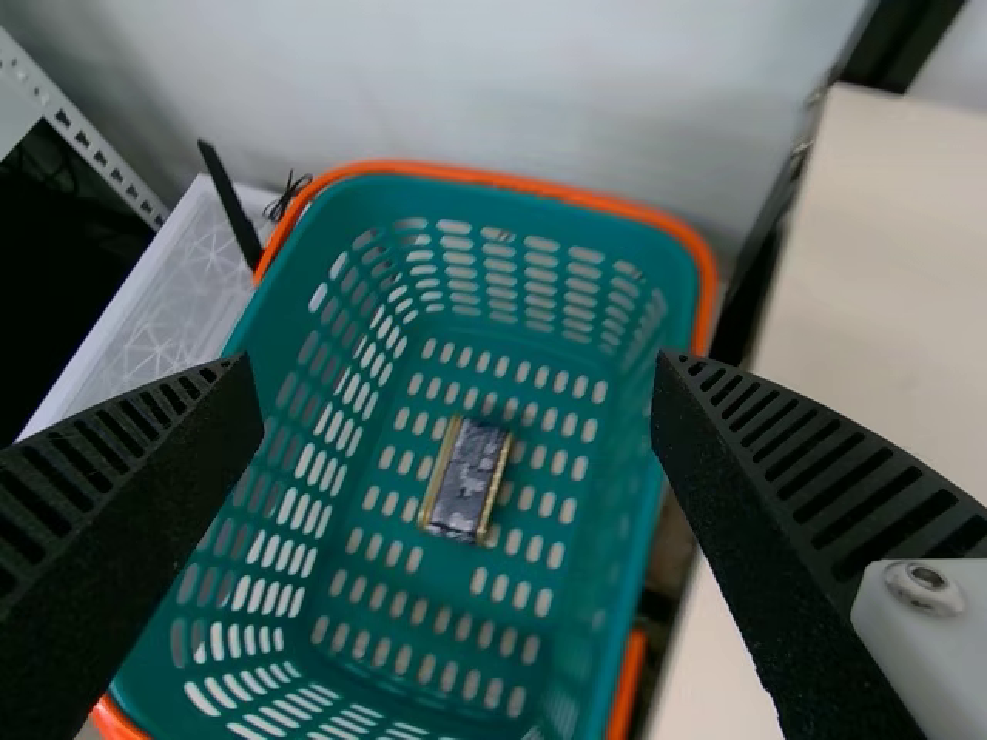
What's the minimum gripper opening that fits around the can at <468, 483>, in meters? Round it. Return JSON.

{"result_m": 0.05}

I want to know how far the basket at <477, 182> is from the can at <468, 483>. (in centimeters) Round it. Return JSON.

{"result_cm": 23}

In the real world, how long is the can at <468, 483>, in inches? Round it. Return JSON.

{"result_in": 4}

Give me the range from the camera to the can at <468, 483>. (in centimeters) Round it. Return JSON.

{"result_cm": 47}

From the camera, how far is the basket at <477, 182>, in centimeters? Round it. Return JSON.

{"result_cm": 43}

